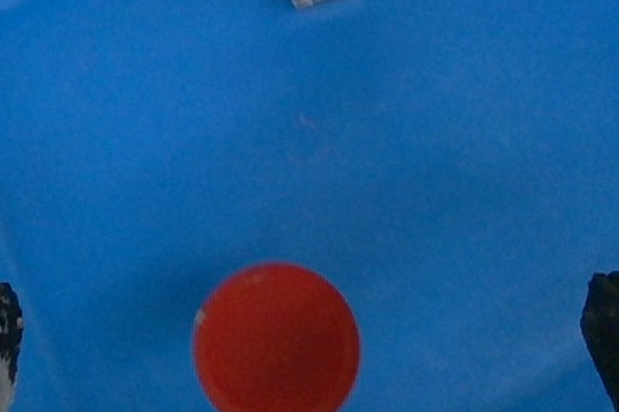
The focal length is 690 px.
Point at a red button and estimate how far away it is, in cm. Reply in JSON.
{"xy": [278, 349], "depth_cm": 15.9}
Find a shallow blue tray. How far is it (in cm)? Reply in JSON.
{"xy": [114, 116], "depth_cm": 26.0}
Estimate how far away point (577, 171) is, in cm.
24.7
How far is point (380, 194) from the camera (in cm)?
24.6
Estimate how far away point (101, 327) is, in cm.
23.4
